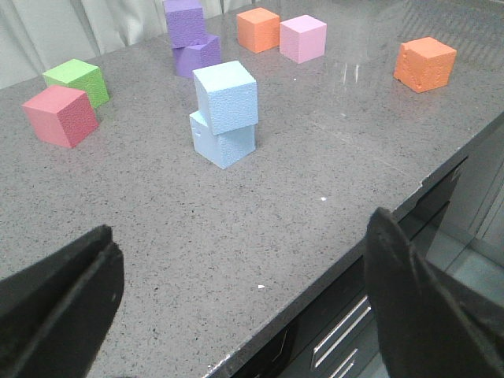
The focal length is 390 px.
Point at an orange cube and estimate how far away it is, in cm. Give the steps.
Location: (426, 61)
Edges: (415, 91), (432, 38)
Span in the image = √((432 - 415)² + (91 - 38)²) = 56 px
Actual span ≈ 9.0 cm
Depth = focal length × actual span / span in the image = 390 × 9.0 / 56 = 62.7 cm
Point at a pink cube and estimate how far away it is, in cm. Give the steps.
Location: (60, 113)
Edges: (48, 87), (76, 144)
Span in the image = √((76 - 48)² + (144 - 87)²) = 64 px
Actual span ≈ 9.2 cm
Depth = focal length × actual span / span in the image = 390 × 9.2 / 64 = 56.1 cm
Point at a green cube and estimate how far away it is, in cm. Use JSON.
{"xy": [75, 74], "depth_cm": 59.2}
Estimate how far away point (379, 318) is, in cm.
9.8
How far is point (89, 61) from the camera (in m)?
0.760
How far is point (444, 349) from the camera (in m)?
0.073
